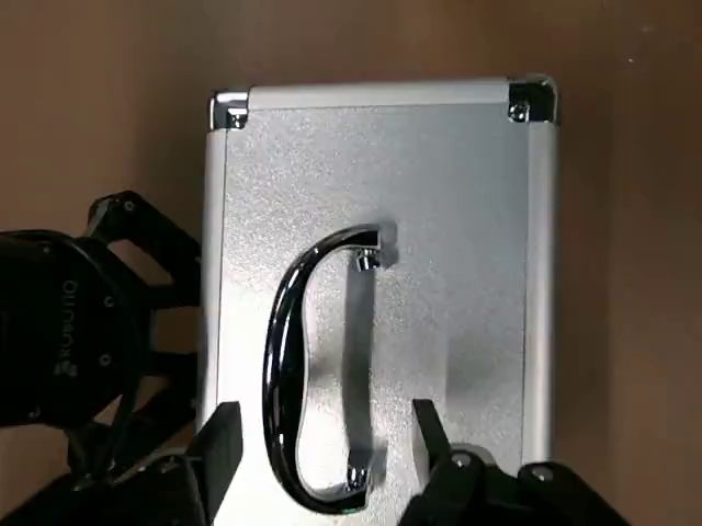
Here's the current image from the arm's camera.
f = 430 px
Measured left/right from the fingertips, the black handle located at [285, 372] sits 0.017 m left.
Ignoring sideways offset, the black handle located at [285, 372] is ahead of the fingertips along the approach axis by 0.008 m.
